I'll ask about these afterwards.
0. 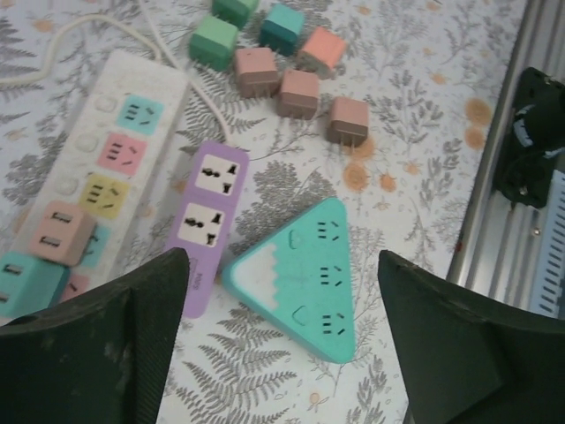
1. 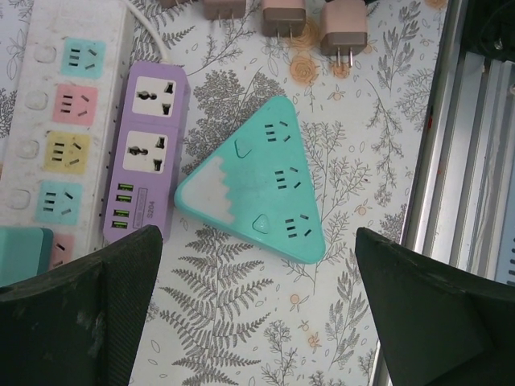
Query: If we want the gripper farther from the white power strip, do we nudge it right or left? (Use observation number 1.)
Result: right
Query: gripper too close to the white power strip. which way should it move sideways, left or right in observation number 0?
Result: right
